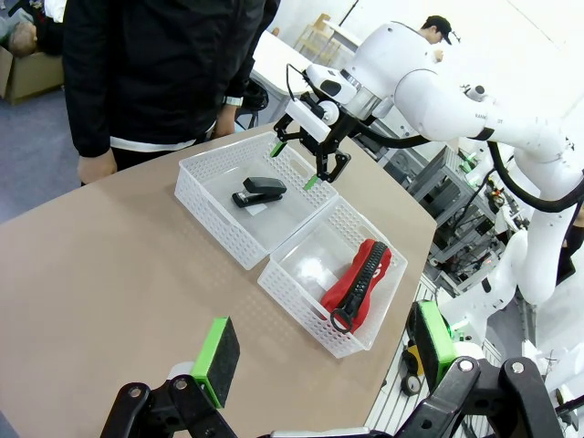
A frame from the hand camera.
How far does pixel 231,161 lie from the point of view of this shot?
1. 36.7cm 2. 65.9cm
2. 65.9cm
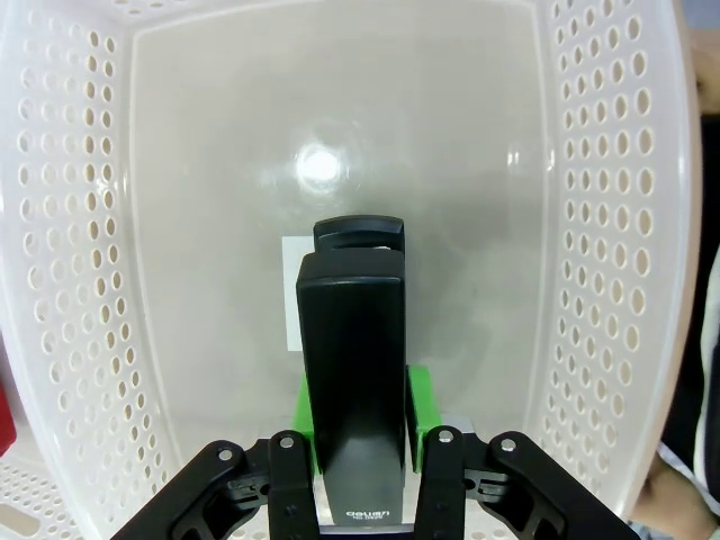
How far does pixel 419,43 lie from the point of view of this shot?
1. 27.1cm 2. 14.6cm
2. 14.6cm
